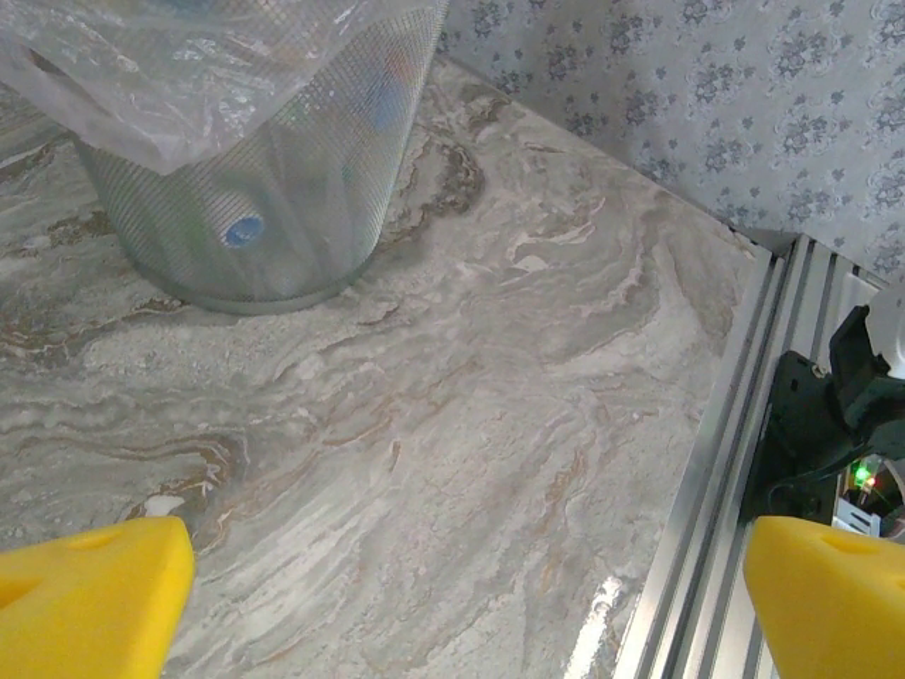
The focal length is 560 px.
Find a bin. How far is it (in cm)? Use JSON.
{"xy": [269, 184], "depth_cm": 34.0}
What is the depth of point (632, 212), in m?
0.62
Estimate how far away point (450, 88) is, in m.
0.66
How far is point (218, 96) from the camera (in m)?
0.26
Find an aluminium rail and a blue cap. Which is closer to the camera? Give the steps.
Aluminium rail: at (736, 425), depth ≈ 49.0 cm
Blue cap: at (243, 229), depth ≈ 35.8 cm
Comparison: 35.8 < 49.0
Answer: blue cap
